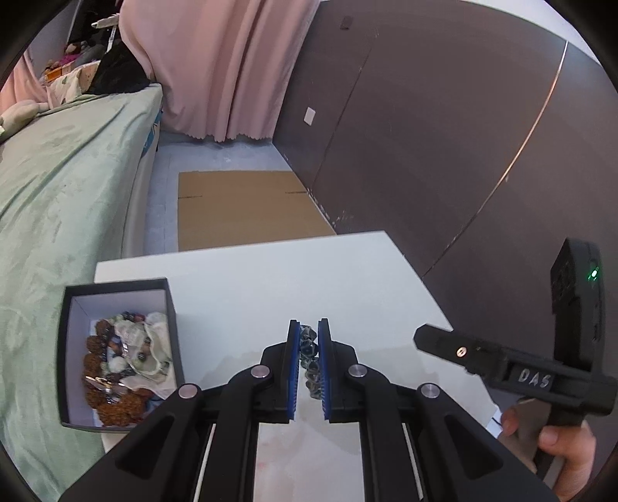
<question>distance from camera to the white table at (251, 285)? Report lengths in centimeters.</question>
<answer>25.9 cm</answer>
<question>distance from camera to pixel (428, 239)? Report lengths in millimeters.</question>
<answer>690 mm</answer>
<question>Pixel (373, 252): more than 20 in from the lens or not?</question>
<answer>No</answer>
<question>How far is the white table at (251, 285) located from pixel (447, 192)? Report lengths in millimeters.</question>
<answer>632 mm</answer>
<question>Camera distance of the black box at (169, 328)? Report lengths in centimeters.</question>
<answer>14.4 cm</answer>
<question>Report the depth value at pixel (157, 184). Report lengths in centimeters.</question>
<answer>97.1 cm</answer>
